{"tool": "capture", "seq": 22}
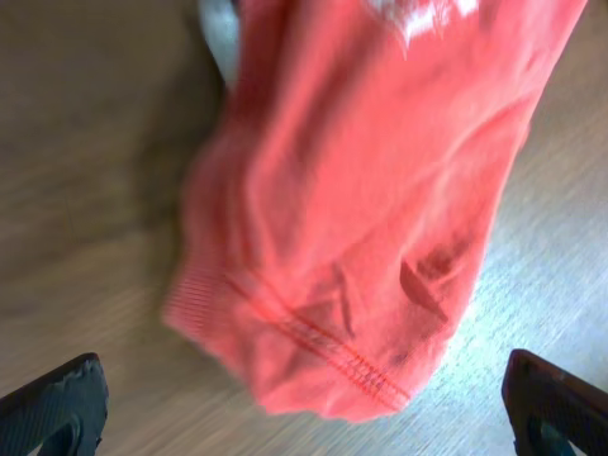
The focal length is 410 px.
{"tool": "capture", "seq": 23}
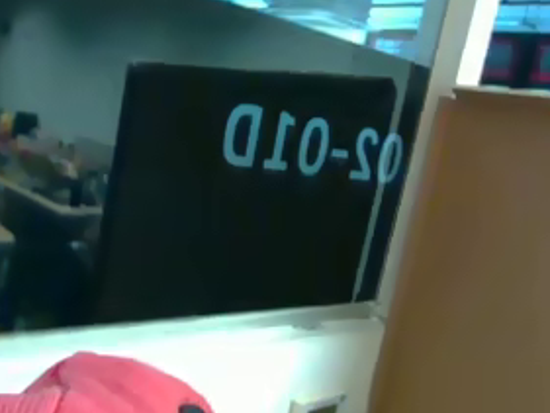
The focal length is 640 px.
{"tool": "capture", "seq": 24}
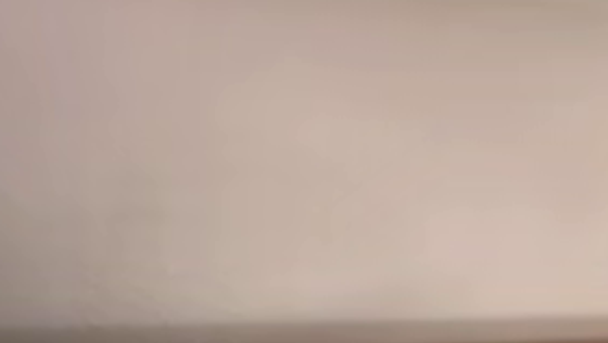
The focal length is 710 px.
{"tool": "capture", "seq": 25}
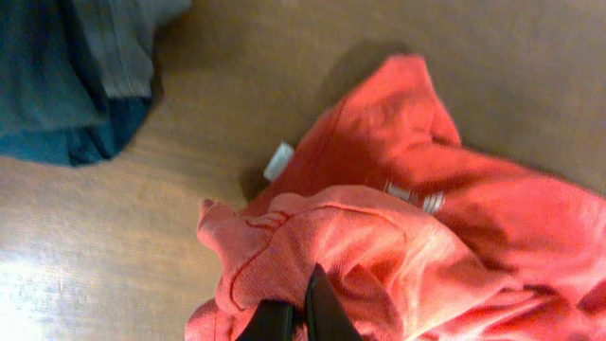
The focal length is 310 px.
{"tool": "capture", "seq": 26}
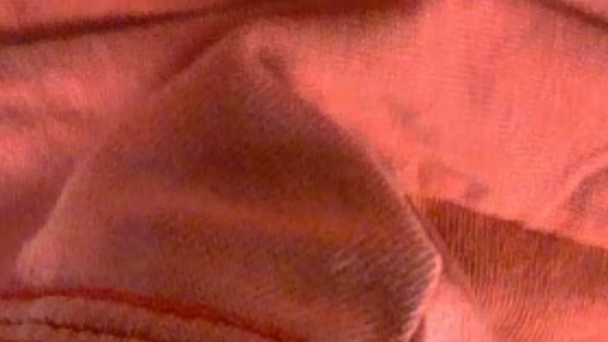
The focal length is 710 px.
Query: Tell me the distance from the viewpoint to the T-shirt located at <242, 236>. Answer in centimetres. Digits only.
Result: 8.7
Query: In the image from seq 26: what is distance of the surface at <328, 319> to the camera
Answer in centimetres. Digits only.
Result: 8.5
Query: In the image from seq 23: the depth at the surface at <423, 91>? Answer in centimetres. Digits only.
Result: 111.9
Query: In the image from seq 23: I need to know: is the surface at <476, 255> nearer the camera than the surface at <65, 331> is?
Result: no
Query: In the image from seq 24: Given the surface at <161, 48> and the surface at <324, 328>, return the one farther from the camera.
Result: surface at <324, 328>
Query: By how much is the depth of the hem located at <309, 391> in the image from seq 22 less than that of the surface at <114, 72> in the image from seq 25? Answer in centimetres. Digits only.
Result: 5.2
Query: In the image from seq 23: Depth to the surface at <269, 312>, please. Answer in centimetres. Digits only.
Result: 98.0
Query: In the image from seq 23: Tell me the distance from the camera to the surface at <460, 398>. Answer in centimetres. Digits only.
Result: 108.6
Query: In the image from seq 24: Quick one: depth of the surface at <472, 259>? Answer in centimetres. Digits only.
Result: 62.3
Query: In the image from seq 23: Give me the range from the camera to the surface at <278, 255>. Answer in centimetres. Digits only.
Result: 96.3
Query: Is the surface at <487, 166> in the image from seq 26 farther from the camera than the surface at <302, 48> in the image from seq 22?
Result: no
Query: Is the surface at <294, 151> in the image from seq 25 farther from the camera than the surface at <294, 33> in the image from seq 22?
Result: yes
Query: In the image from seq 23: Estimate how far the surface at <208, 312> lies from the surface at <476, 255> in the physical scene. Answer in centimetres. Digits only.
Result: 44.0
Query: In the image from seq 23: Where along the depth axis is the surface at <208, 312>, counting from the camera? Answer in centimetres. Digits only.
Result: 88.7
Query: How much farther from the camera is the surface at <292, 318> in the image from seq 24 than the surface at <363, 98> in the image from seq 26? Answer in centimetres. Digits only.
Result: 55.5
